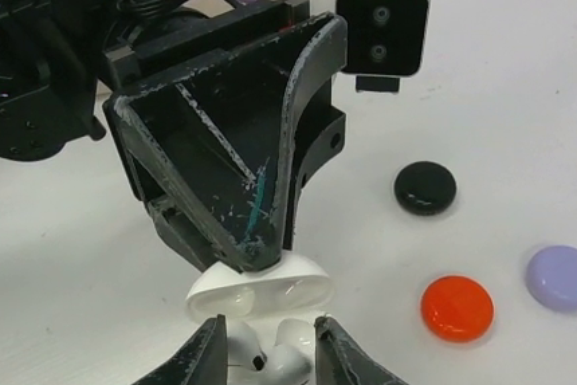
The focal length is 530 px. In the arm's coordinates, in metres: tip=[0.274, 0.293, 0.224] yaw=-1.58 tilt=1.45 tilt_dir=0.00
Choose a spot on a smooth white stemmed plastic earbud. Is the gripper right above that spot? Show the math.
Smooth white stemmed plastic earbud: pixel (287, 369)
Spot straight below the gripper: (274, 346)
Offset right in the picture: about 0.004 m
Offset up in the picture: about -0.008 m
Picture right, in the arm's axes = (cos(yaw), sin(yaw)) = (cos(-1.58), sin(-1.58)) = (-0.009, -1.000)
Picture up, in the arm's axes = (-sin(yaw), cos(yaw)) = (1.000, -0.009)
Move = offset right * picture right + offset up * picture up = 0.004 * (-0.009, -1.000) + (-0.008) * (1.000, -0.009) = (-0.008, -0.004) m
Goal = tip + move = (0.274, 0.293) + (-0.008, -0.004) = (0.266, 0.289) m
Length of the move = sqrt((-0.008)^2 + (-0.004)^2) = 0.009 m
Lined up (within 0.02 m)? 0.009 < 0.02, so yes
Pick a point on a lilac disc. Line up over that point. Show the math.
Lilac disc: pixel (562, 278)
Spot straight below the gripper: (274, 346)
Offset right in the picture: about 0.188 m
Offset up in the picture: about 0.122 m
Picture right, in the arm's axes = (cos(yaw), sin(yaw)) = (cos(-1.58), sin(-1.58)) = (-0.009, -1.000)
Picture up, in the arm's axes = (-sin(yaw), cos(yaw)) = (1.000, -0.009)
Move = offset right * picture right + offset up * picture up = 0.188 * (-0.009, -1.000) + 0.122 * (1.000, -0.009) = (0.120, -0.189) m
Goal = tip + move = (0.274, 0.293) + (0.120, -0.189) = (0.394, 0.104) m
Length of the move = sqrt(0.120^2 + (-0.189)^2) = 0.224 m
Lined up before the move (within 0.02 m)? 0.224 >= 0.02, so no
